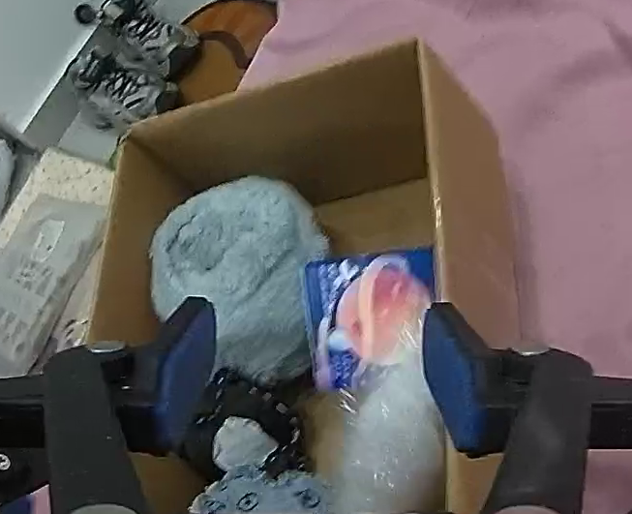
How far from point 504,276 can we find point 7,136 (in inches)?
49.75

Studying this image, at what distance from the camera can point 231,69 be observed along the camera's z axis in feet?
3.85

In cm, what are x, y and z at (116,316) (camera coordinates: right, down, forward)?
(-8.4, 2.6, 29.9)

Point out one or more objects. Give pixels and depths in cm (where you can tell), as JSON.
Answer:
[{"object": "open cardboard box", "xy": [297, 105], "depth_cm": 30.0}, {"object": "blue-and-pink packet", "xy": [370, 298], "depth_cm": 28.0}, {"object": "clear plastic bag", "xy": [389, 438]}, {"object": "fluffy blue plush", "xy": [229, 250], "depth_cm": 29.5}]

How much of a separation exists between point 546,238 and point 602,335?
5.3 centimetres

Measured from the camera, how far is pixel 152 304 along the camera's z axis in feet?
1.04

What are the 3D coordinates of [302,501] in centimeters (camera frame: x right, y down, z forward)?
(-0.5, 10.0, 28.2)

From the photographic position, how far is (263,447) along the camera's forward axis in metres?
0.30

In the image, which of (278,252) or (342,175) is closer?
(278,252)

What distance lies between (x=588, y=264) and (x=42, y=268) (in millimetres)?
938

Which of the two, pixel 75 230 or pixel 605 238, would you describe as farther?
pixel 75 230

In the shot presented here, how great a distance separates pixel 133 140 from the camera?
1.079 ft

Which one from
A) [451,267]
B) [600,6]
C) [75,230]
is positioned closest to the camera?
[451,267]

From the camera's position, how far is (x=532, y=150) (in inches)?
12.87

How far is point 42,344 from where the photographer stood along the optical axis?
100.5cm

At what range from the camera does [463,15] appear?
37.6 centimetres

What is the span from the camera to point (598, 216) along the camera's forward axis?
0.30 m

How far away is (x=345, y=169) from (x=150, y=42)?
0.95m
